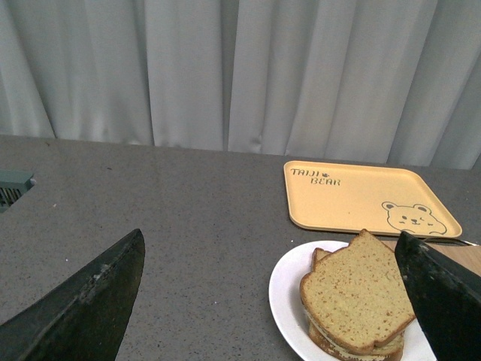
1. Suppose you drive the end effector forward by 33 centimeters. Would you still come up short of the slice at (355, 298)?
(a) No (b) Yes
(a)
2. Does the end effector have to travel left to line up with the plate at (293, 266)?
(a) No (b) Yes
(a)
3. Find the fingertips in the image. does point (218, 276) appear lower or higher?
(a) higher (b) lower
(b)
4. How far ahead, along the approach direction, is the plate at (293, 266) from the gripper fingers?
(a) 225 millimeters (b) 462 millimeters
(a)
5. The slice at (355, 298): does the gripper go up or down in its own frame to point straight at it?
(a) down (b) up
(a)
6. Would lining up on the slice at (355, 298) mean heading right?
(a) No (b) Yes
(b)
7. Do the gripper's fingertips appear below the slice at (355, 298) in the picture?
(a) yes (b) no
(b)
